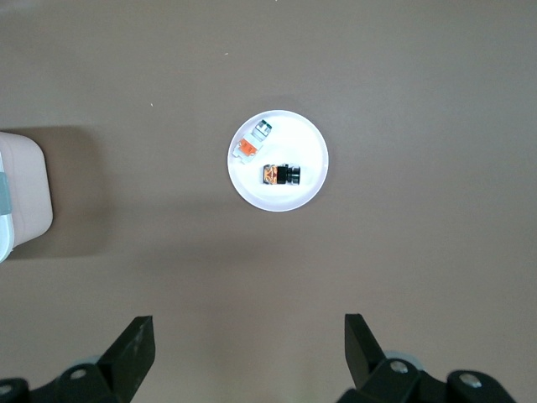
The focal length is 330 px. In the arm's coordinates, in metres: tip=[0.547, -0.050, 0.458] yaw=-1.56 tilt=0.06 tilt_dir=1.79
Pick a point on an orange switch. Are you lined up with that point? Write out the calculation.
Orange switch: pixel (279, 175)
Where the gripper would land: (276, 203)
Offset right in the image ≈ 0.008 m
Offset up in the image ≈ 0.053 m
Image right, in the arm's axes = (cos(yaw), sin(yaw)) = (cos(-1.56), sin(-1.56)) = (0.011, -1.000)
Image up, in the arm's axes = (-sin(yaw), cos(yaw)) = (1.000, 0.011)
Move = offset right * image right + offset up * image up = 0.008 * (0.011, -1.000) + 0.053 * (1.000, 0.011) = (0.053, -0.007) m
Goal = tip + move = (0.547, -0.050) + (0.053, -0.007) = (0.600, -0.057) m
Distance to move = sqrt(0.053^2 + (-0.007)^2) = 0.053 m
Lined up (within 0.02 m)? 0.053 >= 0.02, so no
